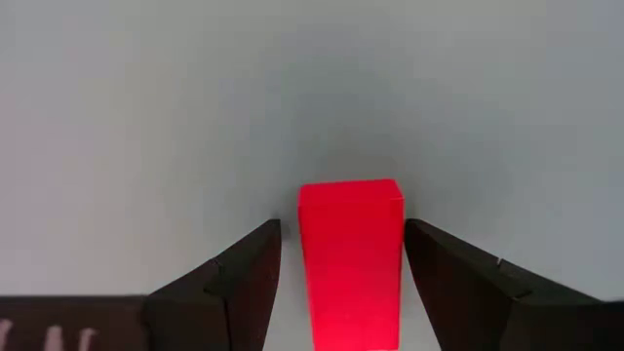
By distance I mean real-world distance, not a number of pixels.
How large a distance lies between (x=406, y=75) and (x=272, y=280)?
7.4cm

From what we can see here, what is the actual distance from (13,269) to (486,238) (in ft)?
0.626

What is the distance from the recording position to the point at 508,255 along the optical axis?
119mm

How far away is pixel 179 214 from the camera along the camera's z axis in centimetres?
11.8

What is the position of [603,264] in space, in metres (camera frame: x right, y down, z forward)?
(0.110, 0.033, 0.119)

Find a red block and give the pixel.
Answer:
[348, 263]

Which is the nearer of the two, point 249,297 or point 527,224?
point 249,297

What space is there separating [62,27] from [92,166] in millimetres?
46

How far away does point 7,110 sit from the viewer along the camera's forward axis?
0.107 m

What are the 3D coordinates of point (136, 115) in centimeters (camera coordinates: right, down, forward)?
(-6.0, -2.1, 10.6)

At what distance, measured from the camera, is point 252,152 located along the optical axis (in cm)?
10.9

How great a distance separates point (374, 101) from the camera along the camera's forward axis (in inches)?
4.02

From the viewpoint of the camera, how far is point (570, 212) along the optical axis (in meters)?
0.112

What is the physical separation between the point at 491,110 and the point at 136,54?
11.6 centimetres

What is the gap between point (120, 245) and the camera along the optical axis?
0.407ft

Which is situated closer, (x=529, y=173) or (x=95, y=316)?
(x=95, y=316)

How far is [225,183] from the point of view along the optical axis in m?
0.114

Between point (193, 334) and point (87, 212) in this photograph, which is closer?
point (193, 334)
